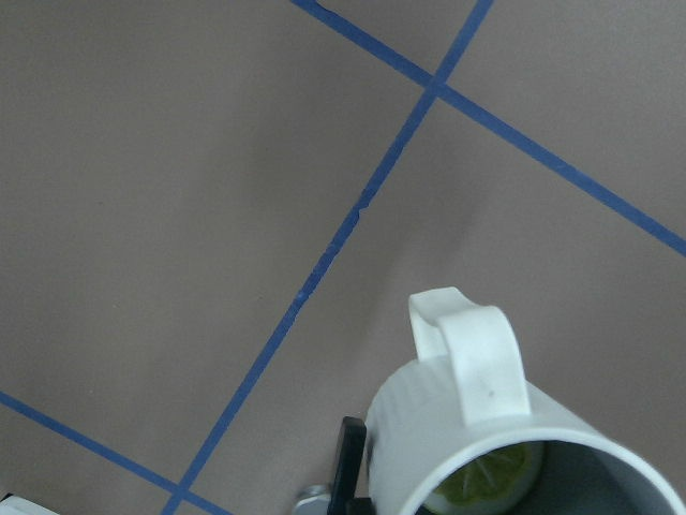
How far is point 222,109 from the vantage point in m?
0.36

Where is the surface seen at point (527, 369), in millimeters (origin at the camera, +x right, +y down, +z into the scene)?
(147, 87, 399)

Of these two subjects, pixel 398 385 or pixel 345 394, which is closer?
pixel 398 385

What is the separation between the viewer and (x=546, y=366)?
0.40 m

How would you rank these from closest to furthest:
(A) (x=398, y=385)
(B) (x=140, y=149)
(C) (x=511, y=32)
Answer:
1. (A) (x=398, y=385)
2. (C) (x=511, y=32)
3. (B) (x=140, y=149)

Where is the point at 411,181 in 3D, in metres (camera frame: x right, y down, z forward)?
(0.050, -0.058, 0.368)

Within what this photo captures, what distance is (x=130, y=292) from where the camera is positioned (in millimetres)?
392

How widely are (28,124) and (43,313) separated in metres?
0.15

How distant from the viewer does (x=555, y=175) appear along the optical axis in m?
0.36

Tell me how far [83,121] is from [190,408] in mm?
238

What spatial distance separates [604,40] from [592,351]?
0.23 meters

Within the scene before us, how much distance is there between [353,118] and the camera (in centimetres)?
35.8

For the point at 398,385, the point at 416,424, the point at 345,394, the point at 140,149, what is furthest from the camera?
the point at 345,394

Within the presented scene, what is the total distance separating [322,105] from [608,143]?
0.680 ft

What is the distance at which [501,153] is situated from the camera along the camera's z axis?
1.185ft

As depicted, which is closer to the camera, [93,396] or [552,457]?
[552,457]

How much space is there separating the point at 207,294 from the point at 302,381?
104 millimetres

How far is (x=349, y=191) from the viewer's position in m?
0.37

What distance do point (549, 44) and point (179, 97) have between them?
262 millimetres

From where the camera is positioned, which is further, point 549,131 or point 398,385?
point 549,131

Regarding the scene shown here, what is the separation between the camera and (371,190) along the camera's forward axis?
0.37 metres

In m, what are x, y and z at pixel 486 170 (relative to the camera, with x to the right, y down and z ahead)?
(0.104, -0.066, 0.364)

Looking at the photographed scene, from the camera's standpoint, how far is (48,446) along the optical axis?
1.398 feet
